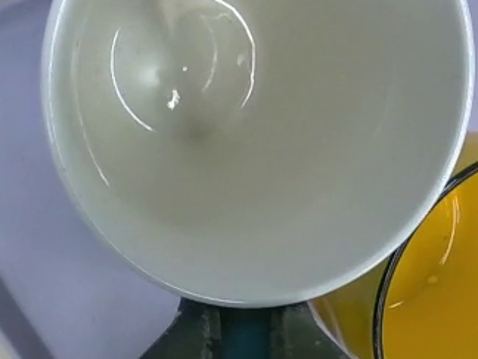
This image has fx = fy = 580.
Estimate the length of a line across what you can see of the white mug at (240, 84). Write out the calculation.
Real size ≈ 8.1 cm
Edges: (42, 84), (472, 84)
Size in pixels = 472 - 42 = 430 px
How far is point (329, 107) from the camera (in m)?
0.141
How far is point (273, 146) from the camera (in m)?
0.148
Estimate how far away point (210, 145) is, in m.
0.155
